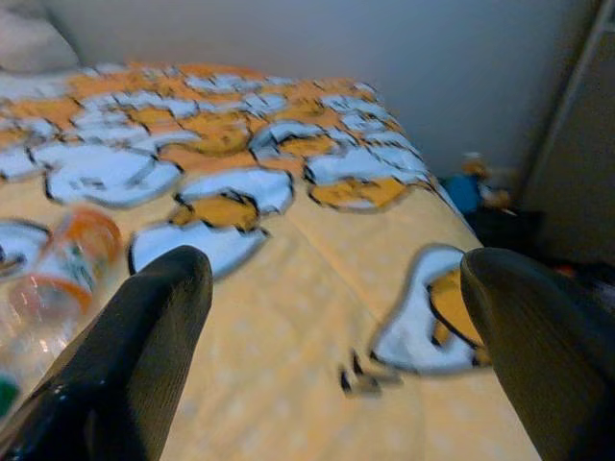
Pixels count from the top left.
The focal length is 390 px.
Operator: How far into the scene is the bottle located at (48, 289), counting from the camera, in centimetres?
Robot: approximately 29.4 cm
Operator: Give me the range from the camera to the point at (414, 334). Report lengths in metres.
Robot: approximately 0.304 m
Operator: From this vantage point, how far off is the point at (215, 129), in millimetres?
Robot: approximately 705 mm
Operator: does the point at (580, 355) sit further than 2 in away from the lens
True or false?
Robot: true
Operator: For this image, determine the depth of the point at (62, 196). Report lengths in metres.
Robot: approximately 0.463 m
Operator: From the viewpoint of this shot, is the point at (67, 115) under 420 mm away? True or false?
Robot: false
